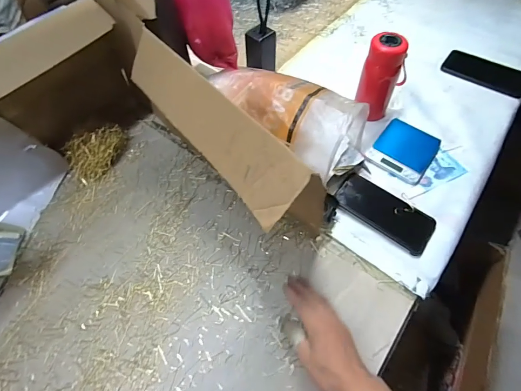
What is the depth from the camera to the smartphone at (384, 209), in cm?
59.0
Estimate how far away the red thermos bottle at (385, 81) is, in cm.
67.5
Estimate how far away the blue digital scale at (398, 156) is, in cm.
66.2
